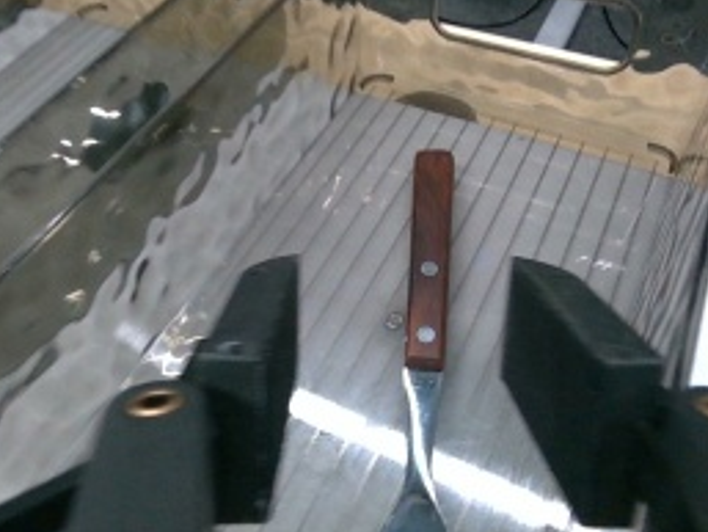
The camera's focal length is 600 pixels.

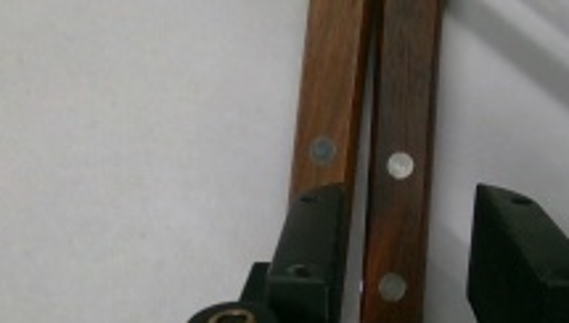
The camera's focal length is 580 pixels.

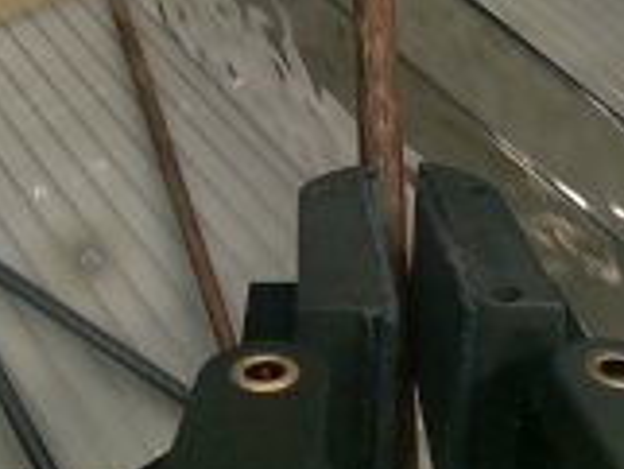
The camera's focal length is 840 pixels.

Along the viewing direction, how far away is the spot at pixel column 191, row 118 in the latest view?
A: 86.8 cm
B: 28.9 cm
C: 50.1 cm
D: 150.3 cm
B
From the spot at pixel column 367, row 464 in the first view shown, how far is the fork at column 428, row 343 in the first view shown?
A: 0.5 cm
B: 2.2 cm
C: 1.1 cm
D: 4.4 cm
D
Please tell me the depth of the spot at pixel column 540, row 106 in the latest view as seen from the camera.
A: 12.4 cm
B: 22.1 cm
B
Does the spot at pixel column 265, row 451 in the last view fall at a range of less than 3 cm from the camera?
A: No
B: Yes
A
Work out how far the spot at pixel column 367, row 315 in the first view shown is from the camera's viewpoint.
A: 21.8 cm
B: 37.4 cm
A
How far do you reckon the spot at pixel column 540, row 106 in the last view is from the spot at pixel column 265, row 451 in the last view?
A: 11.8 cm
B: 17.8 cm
B
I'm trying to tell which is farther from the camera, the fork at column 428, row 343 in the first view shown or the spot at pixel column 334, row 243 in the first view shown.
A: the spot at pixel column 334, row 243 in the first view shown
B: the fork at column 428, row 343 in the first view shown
A
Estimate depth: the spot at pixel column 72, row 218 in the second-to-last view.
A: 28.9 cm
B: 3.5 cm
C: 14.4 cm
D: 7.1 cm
C
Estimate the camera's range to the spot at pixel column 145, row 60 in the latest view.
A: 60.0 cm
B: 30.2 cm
B
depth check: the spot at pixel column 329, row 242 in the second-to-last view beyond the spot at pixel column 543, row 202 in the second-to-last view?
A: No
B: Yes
A
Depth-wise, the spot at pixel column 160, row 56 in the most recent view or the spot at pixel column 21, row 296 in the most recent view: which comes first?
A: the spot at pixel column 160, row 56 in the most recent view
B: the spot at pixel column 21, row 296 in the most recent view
B
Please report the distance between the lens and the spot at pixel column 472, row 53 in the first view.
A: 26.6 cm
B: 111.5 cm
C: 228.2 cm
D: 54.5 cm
A
